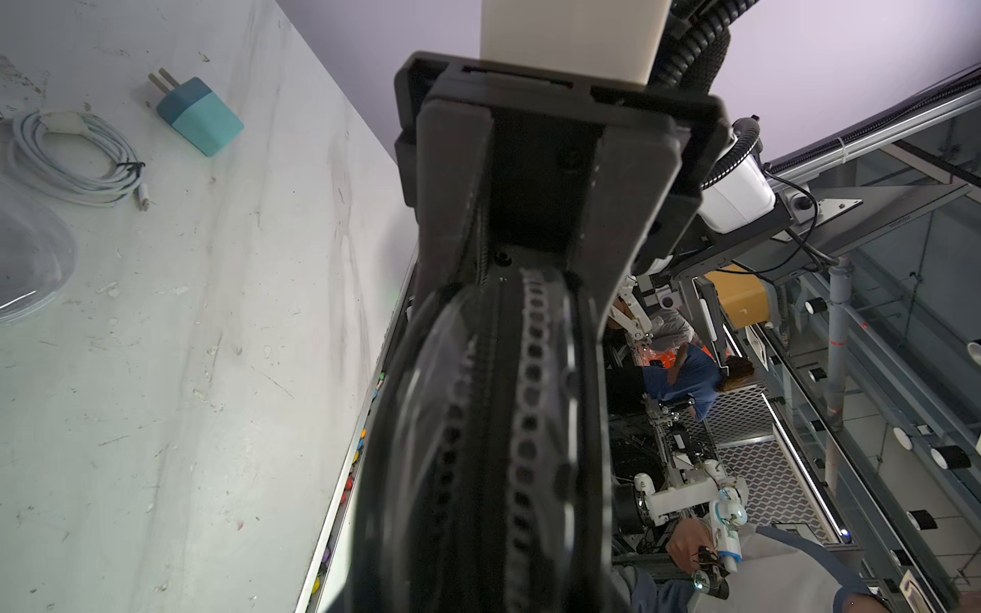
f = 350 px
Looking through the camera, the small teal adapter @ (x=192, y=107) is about 28 centimeters away.
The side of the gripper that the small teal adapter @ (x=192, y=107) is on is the left.
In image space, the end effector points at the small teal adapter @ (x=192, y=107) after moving up.
